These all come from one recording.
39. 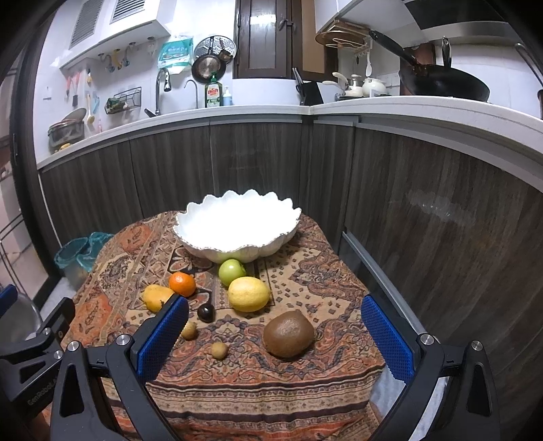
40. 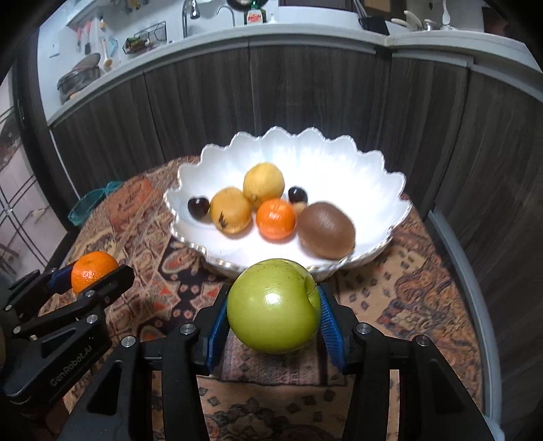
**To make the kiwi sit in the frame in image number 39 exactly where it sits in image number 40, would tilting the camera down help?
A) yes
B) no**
A

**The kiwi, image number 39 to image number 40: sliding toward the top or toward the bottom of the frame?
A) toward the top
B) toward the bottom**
A

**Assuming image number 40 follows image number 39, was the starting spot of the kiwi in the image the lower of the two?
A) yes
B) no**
A

